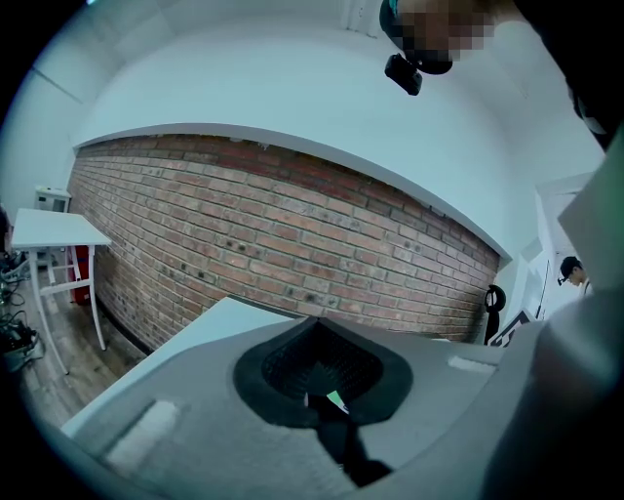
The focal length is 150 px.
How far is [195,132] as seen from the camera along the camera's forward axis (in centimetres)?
47.1

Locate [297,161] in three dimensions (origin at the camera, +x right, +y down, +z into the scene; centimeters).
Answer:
(-7.0, -36.0, 57.8)

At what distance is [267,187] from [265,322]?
51.5 cm

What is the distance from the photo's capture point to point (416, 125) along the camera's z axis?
0.480 m

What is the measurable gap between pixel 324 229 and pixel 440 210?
1.936 feet

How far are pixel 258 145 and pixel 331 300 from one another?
756mm

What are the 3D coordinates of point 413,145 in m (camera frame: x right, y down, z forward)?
(0.422, -0.427, 0.480)

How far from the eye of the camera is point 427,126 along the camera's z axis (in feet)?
1.592

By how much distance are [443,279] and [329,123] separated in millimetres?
940

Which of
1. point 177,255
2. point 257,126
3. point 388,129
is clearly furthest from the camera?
point 177,255

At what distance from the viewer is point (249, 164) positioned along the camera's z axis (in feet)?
1.844

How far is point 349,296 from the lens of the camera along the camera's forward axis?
1.987 feet

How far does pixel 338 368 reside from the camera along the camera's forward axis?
0.078 m

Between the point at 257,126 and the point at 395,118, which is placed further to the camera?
the point at 395,118

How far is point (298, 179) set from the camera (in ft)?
1.904

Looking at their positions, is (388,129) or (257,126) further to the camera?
(388,129)

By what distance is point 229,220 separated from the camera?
1.840ft
